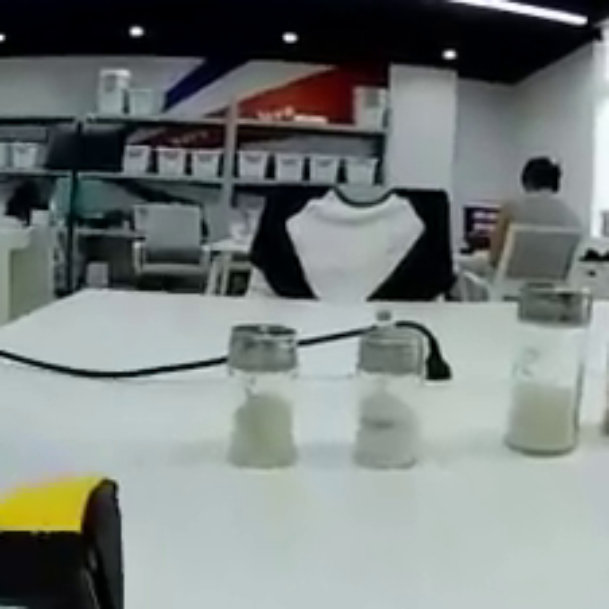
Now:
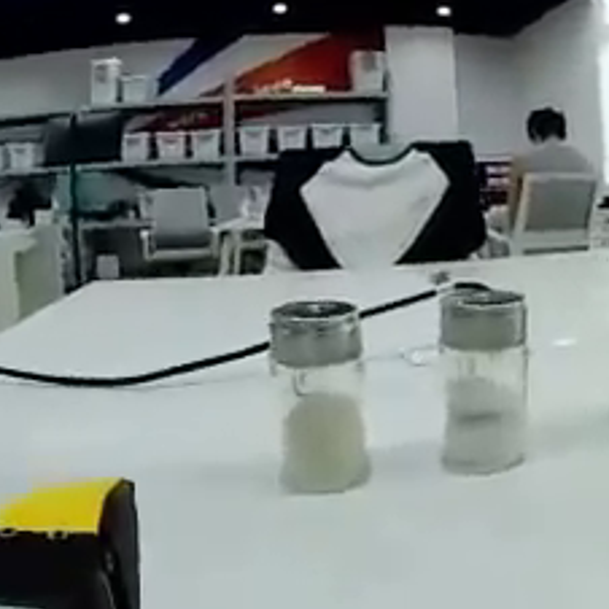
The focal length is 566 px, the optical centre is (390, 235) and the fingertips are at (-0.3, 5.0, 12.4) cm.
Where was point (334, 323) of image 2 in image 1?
[277, 341]
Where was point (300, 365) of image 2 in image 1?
[251, 370]
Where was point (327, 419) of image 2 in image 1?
[266, 414]
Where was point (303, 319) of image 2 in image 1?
[255, 336]
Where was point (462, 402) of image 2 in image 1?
[371, 413]
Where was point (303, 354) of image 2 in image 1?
[253, 362]
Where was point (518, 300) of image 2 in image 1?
[424, 338]
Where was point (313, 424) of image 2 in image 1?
[255, 418]
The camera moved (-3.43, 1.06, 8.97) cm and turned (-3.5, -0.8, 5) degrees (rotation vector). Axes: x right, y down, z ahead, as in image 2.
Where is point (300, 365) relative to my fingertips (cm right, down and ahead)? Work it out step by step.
Same point in image 1: (251, 370)
Lens distortion: too large to triangulate
Depth by eye ~ 25.1 cm
Right of the camera ~ -4.1 cm
Down from the camera ~ 5.9 cm
Offset = (right, down, depth) - fingertips = (-4.1, 5.9, 25.1) - (-0.3, 5.0, 12.4) = (-3.8, 0.9, 12.7) cm
Between the fingers? no
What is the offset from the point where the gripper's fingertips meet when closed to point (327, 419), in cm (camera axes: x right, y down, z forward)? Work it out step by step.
Same point in image 1: (266, 414)
Lens distortion: too large to triangulate
Depth by eye ~ 25.4 cm
Right of the camera ~ -3.0 cm
Down from the camera ~ 8.6 cm
Offset = (right, down, depth) - fingertips = (-3.0, 8.6, 25.4) - (-0.3, 5.0, 12.4) = (-2.7, 3.6, 13.0) cm
Between the fingers? no
